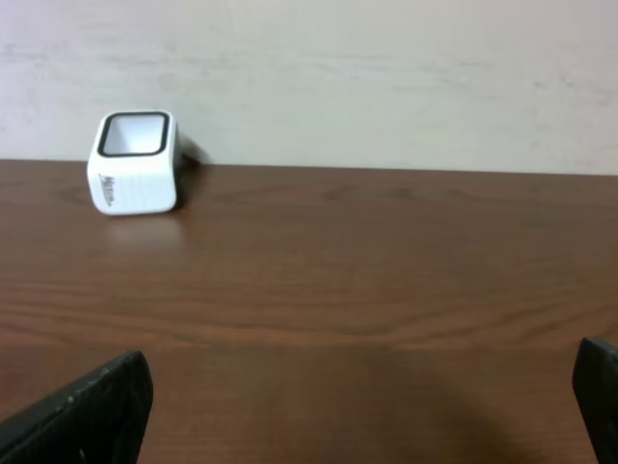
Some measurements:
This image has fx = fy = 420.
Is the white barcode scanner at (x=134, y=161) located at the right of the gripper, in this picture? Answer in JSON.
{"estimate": false}
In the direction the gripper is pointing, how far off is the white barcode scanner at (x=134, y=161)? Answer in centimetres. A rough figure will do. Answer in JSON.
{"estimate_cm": 37}
